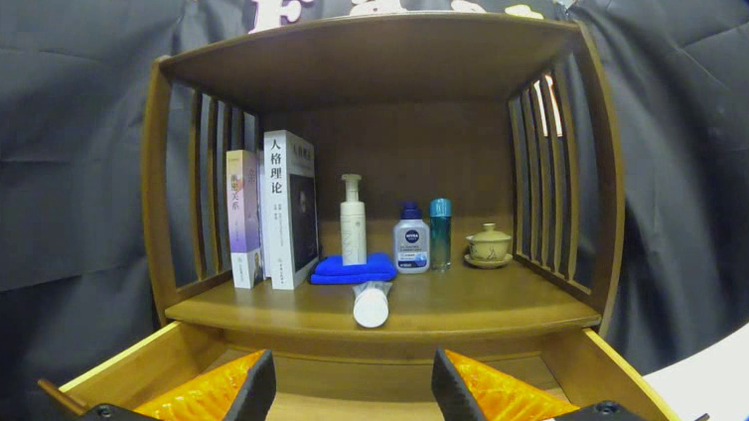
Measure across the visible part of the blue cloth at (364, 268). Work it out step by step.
Actual size ≈ 12.9 cm
Edges: (311, 271), (394, 267)
Apparent size = √((394 - 311)² + (271 - 267)²) = 83 px
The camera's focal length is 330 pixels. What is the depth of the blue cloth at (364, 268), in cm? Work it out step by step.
Depth = focal length · actual size / apparent size = 330 · 12.9 / 83 = 51.3 cm
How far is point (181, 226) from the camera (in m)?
0.850
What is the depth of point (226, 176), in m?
0.456
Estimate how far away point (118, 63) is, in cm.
70.7
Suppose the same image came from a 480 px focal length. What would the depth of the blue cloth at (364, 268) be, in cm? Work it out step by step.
Depth = focal length · actual size / apparent size = 480 · 12.9 / 83 = 74.6 cm
